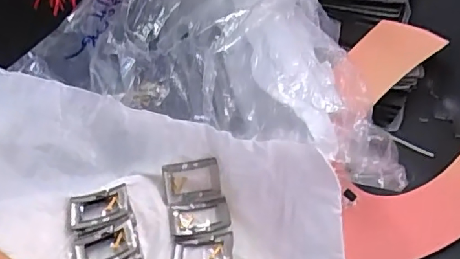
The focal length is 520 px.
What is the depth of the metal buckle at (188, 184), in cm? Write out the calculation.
Endpoints: (164, 186), (219, 177)
Real span: about 4.2 cm
Span in the image = sqrt((219 - 164)^2 + (186 - 177)^2) = 56 px
Depth = focal length * real span / span in the image = 520 * 4.2 / 56 = 39.0 cm
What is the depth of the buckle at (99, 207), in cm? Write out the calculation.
Endpoints: (67, 216), (129, 199)
Real span: about 4.5 cm
Span in the image = sqrt((129 - 67)^2 + (216 - 199)^2) = 64 px
Depth = focal length * real span / span in the image = 520 * 4.5 / 64 = 36.6 cm
